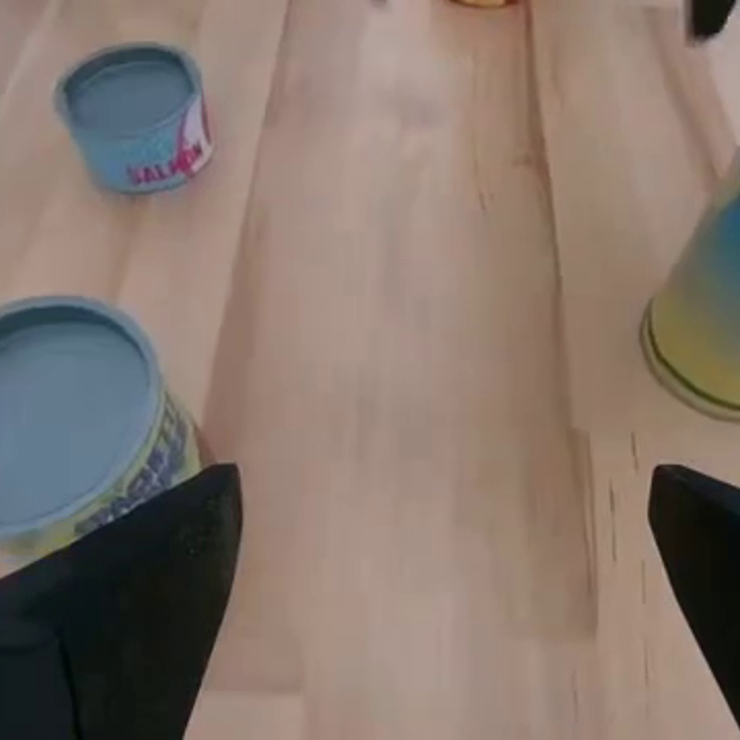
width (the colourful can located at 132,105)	5.7 cm
